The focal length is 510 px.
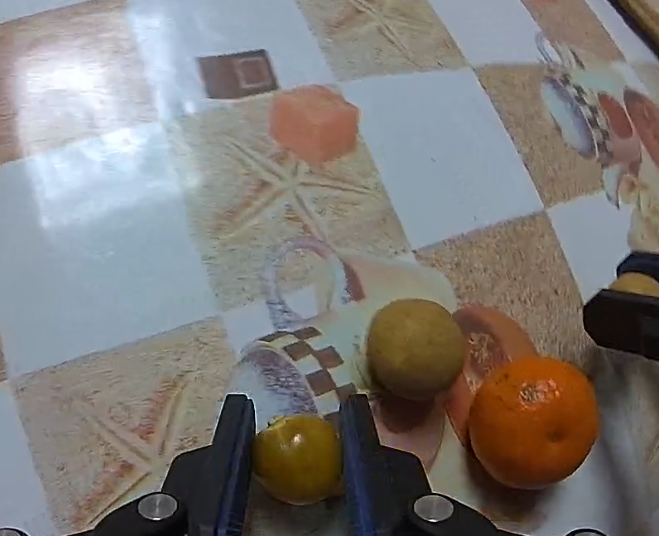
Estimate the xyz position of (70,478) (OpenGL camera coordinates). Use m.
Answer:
(-0.069, -0.056, -0.116)

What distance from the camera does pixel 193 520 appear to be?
77mm

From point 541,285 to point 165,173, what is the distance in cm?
13.3

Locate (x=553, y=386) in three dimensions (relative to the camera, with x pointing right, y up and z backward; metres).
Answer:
(0.062, -0.032, -0.129)

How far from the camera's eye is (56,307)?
0.420 ft

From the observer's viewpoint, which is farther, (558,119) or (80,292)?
(558,119)

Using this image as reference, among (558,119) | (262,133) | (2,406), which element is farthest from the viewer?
(558,119)

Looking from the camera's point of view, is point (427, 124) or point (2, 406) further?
point (427, 124)

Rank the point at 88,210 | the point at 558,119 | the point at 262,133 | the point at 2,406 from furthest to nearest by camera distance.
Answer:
1. the point at 558,119
2. the point at 262,133
3. the point at 88,210
4. the point at 2,406

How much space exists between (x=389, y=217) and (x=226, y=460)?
9.7 cm

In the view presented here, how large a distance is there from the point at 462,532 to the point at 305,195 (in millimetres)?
112

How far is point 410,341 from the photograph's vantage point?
13.2cm

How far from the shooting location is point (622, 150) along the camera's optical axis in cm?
21.2

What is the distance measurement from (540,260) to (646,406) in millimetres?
77

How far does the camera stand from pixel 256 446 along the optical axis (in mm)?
119

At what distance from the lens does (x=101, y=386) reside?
0.412 ft

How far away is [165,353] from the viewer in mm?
133

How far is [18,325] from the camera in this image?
0.405 feet

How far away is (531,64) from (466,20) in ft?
0.118

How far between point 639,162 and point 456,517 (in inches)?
8.28

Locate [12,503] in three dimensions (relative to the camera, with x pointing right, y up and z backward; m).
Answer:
(-0.085, -0.064, -0.108)

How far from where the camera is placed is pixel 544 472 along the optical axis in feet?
0.408
